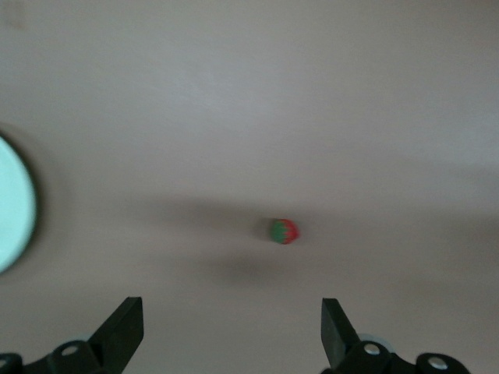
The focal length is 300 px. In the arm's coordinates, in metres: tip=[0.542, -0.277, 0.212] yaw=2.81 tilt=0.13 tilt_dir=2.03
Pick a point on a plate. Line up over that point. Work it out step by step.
Plate: at (14, 207)
Spot straight below the gripper: (228, 210)
Gap right in the picture ≈ -0.243 m
Gap up in the picture ≈ 0.016 m
Picture right, in the arm's axes = (cos(yaw), sin(yaw)) = (cos(2.81), sin(2.81)) = (-0.946, 0.326)
Picture up, in the arm's axes = (-sin(yaw), cos(yaw)) = (-0.326, -0.946)
Move = gap right * picture right + gap up * picture up = -0.243 * (-0.946, 0.326) + 0.016 * (-0.326, -0.946) = (0.225, -0.094) m
Target = tip + move = (0.542, -0.277) + (0.225, -0.094) = (0.767, -0.371) m
Length of the move = sqrt(0.225^2 + (-0.094)^2) = 0.244 m
Lined up before moving (within 0.02 m)? 0.244 >= 0.02, so no
